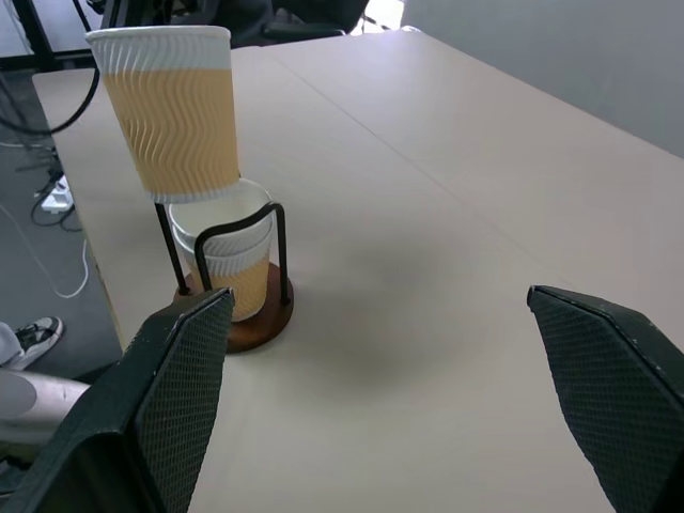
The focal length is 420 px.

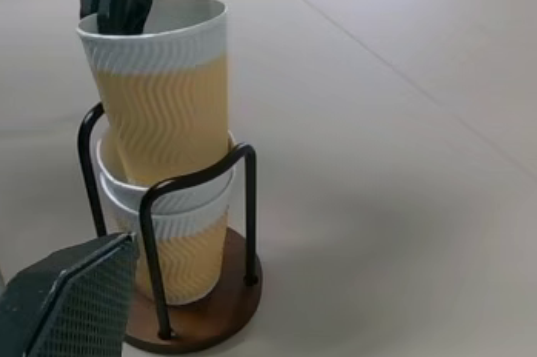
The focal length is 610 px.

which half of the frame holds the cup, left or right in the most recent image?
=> Left.
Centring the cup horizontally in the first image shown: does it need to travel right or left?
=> Right.
